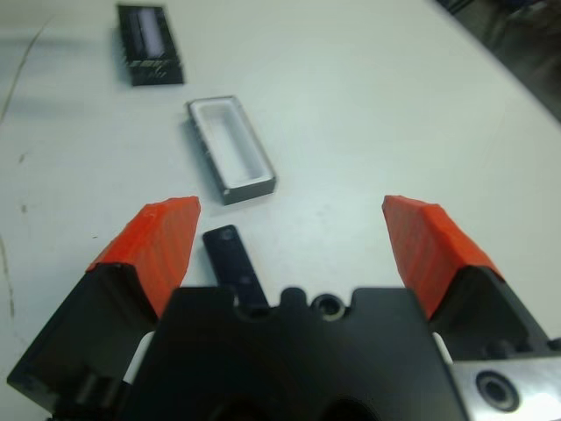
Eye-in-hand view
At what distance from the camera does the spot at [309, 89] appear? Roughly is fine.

0.31 meters

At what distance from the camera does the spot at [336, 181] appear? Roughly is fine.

0.26 meters

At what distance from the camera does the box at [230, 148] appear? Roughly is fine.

0.24 meters

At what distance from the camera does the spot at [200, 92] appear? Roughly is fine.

0.28 meters

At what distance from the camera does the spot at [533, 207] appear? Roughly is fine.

0.31 meters

